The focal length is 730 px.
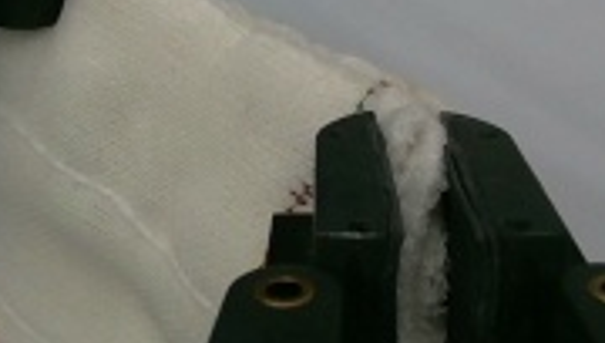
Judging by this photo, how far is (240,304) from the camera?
2.69 inches

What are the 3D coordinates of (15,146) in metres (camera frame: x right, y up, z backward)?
(-0.069, 0.006, -0.181)

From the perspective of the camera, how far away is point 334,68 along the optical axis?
116mm

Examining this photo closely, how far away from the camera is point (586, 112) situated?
232 millimetres

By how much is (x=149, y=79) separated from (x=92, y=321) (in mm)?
68

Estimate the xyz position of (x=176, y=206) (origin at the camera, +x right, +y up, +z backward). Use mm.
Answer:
(-26, -7, -153)

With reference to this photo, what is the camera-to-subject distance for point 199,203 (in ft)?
0.480

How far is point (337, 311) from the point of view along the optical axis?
6.7cm

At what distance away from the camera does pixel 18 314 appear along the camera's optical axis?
19.7 centimetres

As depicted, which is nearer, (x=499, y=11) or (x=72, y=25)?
(x=72, y=25)

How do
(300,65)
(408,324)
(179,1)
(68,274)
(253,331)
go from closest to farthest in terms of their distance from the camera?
(253,331)
(408,324)
(300,65)
(179,1)
(68,274)

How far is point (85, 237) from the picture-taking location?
17.9cm

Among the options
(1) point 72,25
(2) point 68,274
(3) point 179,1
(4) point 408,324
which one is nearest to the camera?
(4) point 408,324

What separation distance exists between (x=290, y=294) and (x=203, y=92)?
0.077 metres

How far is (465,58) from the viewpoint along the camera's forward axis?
0.851ft

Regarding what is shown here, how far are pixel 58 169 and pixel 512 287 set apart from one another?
0.422ft

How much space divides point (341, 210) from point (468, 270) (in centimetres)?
1.7

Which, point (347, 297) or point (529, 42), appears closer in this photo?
point (347, 297)

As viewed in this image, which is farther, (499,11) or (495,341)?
(499,11)

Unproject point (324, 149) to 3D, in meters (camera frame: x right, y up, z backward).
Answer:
(0.003, 0.003, -0.094)

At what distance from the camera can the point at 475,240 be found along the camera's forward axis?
7.9 centimetres

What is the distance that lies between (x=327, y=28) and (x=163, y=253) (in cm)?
15.1

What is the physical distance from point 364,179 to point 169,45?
7.5cm
